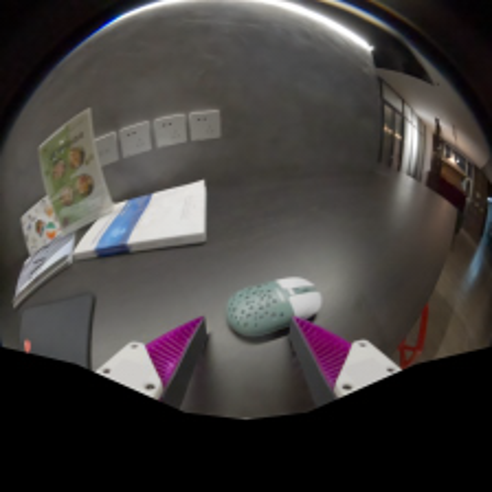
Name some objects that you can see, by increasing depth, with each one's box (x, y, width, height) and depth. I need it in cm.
- green and white computer mouse: [226, 277, 97, 59]; 18.4 cm
- white booklet: [75, 180, 131, 79]; 35.7 cm
- white wall socket: [94, 132, 25, 35]; 36.4 cm
- white wall socket: [119, 121, 33, 37]; 39.8 cm
- white wall socket: [154, 114, 33, 33]; 43.0 cm
- white wall socket: [189, 110, 33, 31]; 46.2 cm

